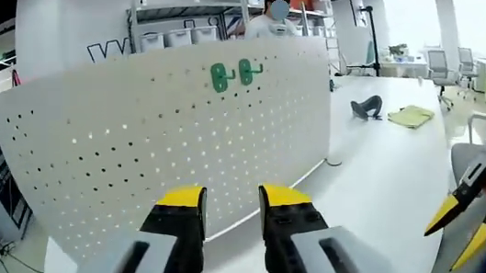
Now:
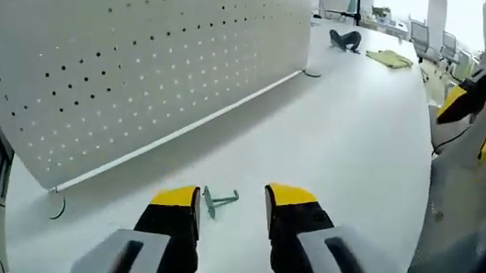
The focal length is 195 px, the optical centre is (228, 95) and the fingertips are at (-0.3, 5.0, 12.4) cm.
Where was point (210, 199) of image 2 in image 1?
out of view
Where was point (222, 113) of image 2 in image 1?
[245, 220]
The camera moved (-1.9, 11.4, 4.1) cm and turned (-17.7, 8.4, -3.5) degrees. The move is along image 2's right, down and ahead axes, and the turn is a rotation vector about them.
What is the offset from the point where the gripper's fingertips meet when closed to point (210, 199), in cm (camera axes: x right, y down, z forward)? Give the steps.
In image 1: out of view, so can't triangulate
Estimated depth ≈ 21.0 cm
Right of the camera ≈ -2.2 cm
Down from the camera ≈ 12.5 cm
From the fingertips = (right, down, depth) - fingertips = (-2.2, 12.5, 21.0) - (-0.3, 5.0, 12.4) = (-1.9, 7.5, 8.6) cm
Between the fingers? no
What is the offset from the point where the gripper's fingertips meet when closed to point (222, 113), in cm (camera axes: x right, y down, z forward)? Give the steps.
In image 1: (245, 220)
Lens distortion: too large to triangulate
Estimated depth ≈ 39.3 cm
Right of the camera = (x - centre x) * depth / focal length = (222 - 228) * 39.3 / 195 = -1.2 cm
Down from the camera = (y - centre y) * depth / focal length = (113 - 95) * 39.3 / 195 = 3.6 cm
From the fingertips = (right, down, depth) - fingertips = (-1.2, 3.6, 39.3) - (-0.3, 5.0, 12.4) = (-0.9, -1.4, 26.9) cm
Between the fingers? no
